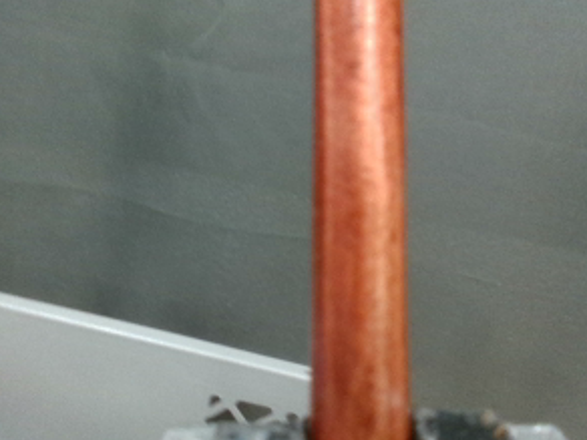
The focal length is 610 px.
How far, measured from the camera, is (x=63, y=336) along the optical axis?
40.7 centimetres

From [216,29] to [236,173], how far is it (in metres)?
0.116

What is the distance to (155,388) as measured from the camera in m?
0.406

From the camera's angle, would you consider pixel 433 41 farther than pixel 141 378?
Yes

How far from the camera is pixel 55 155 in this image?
21.30 inches

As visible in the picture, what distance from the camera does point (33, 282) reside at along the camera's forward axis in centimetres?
57.9

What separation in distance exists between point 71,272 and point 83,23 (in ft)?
0.723

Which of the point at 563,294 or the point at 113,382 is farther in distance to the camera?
the point at 563,294

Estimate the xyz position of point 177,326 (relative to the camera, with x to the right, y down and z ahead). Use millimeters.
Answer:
(-106, 98, 565)

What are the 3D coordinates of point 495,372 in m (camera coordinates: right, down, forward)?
(0.178, 0.135, 0.540)

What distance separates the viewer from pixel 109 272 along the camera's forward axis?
564 mm

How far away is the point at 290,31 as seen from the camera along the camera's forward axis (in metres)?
0.482

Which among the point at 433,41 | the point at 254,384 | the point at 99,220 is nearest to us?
the point at 254,384

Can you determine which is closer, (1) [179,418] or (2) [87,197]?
(1) [179,418]

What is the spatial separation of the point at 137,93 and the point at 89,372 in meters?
0.232

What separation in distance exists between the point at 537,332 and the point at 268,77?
0.313 m

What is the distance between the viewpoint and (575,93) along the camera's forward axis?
0.470 meters

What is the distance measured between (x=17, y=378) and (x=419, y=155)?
0.338 meters

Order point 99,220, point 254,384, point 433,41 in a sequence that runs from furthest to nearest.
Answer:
point 99,220
point 433,41
point 254,384

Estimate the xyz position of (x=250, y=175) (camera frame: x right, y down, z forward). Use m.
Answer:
(-0.036, -0.037, 0.517)

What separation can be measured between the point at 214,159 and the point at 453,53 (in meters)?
0.209

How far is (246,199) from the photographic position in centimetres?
52.2

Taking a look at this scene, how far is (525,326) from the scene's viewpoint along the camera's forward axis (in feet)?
1.725
